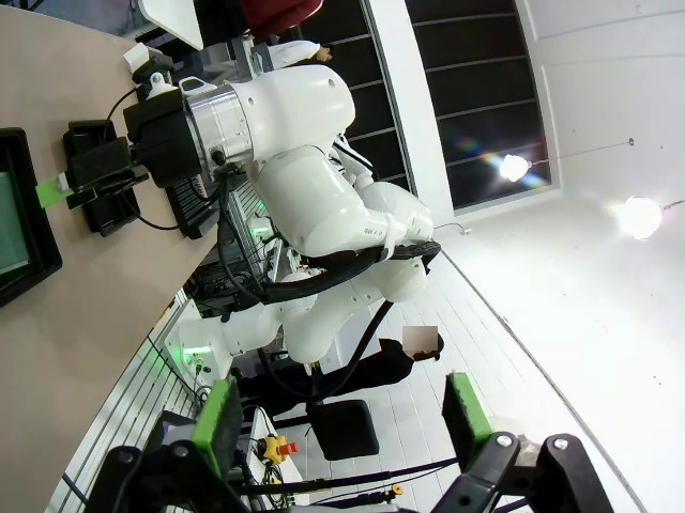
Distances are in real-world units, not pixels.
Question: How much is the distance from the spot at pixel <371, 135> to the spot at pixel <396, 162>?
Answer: 0.51 metres

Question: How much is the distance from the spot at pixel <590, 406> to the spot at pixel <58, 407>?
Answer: 2.70 metres

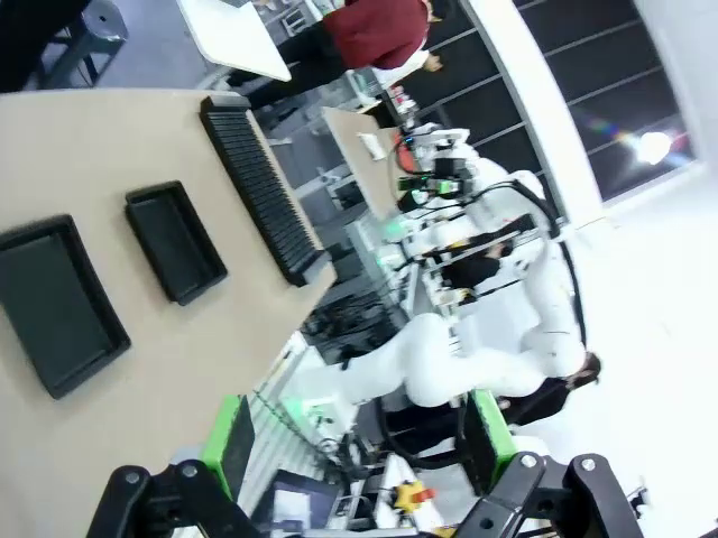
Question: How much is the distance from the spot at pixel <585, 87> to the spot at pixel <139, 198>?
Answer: 5.04 metres

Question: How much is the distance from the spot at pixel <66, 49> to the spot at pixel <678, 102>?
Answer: 5.79 metres

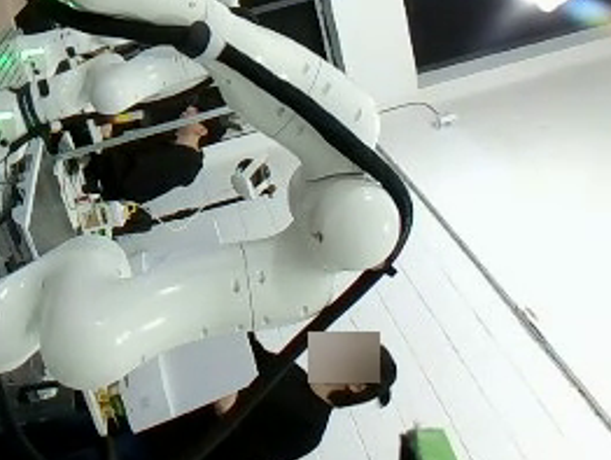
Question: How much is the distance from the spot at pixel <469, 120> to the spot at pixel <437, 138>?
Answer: 0.27 metres

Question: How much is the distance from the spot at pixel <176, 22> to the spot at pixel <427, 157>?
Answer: 3.89 metres

